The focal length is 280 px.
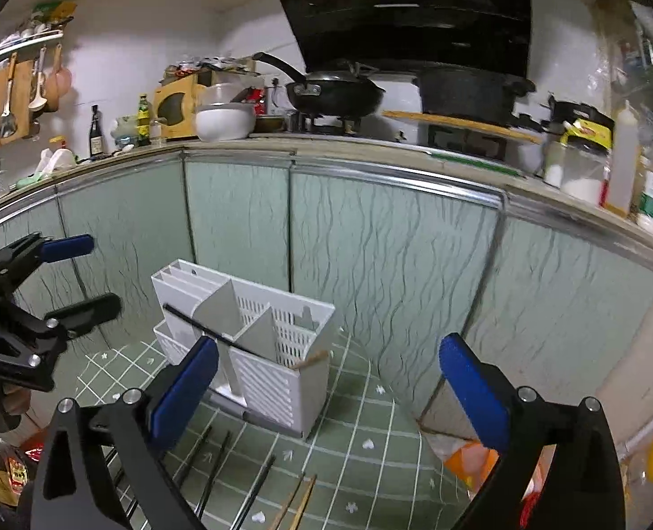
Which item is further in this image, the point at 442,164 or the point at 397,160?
the point at 397,160

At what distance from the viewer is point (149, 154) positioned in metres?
0.663

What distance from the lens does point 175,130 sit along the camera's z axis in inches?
38.01

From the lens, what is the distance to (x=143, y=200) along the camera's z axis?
2.296 ft

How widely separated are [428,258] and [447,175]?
0.165 meters

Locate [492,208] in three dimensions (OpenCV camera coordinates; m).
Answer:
(0.287, -0.097, 0.408)

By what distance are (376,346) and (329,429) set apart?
1.152ft

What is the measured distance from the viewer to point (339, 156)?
20.74 inches

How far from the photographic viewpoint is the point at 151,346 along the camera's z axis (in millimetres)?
426

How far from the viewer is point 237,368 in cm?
26.9

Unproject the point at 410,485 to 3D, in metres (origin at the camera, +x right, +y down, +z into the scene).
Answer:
(0.106, 0.277, 0.251)

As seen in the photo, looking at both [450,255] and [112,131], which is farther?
[112,131]

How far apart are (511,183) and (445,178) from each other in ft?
0.400

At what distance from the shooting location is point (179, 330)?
0.327 m

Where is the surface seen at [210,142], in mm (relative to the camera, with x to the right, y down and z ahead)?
(-338, -358, 696)

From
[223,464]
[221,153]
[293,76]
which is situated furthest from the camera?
[221,153]

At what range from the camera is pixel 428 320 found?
21.95 inches

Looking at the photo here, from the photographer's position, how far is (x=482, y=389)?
0.239 feet

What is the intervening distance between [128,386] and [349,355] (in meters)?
0.396

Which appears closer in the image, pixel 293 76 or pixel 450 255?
pixel 450 255

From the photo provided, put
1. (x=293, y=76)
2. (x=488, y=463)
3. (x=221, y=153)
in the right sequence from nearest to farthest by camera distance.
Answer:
1. (x=488, y=463)
2. (x=293, y=76)
3. (x=221, y=153)

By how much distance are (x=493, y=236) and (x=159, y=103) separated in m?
1.426

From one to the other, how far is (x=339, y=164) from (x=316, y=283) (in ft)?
0.977
